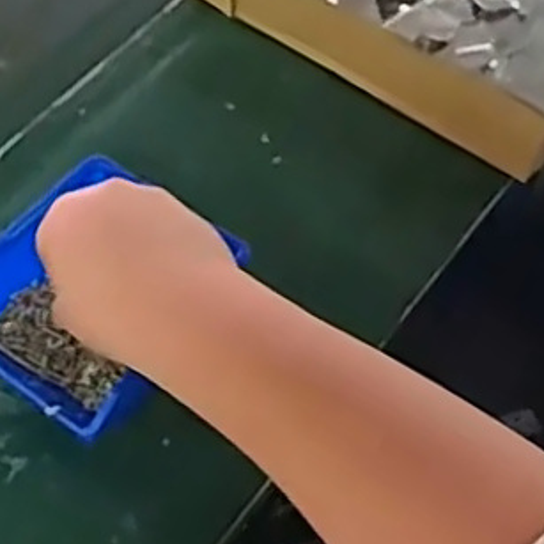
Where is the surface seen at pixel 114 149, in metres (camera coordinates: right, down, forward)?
(-0.105, -0.081, 0.709)

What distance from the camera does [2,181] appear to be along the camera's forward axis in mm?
696

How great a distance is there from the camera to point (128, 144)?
714 mm

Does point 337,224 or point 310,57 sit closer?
point 337,224

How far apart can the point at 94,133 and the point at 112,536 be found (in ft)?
0.939

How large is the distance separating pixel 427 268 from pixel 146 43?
0.884ft

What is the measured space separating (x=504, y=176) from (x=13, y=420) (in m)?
0.341

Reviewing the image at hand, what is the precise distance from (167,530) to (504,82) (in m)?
0.357

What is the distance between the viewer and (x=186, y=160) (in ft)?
2.331

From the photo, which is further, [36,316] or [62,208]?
[36,316]

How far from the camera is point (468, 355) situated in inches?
56.63

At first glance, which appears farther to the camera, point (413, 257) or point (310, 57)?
point (310, 57)

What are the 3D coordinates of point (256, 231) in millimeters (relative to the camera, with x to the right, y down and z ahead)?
(-10, -26, 679)

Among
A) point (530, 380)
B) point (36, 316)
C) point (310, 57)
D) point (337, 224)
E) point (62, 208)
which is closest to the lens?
point (62, 208)

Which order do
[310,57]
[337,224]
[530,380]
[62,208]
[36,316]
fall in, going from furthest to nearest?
[530,380] → [310,57] → [337,224] → [36,316] → [62,208]

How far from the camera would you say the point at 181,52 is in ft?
2.495

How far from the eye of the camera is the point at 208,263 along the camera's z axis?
49.8 cm

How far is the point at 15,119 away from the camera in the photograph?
73.9cm

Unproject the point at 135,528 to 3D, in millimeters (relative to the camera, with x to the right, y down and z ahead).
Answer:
(-71, 134, 553)

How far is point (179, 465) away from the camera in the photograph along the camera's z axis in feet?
1.870

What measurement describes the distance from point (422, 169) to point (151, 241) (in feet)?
0.849

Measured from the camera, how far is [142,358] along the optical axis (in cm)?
48.6

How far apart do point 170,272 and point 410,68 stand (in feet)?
0.999
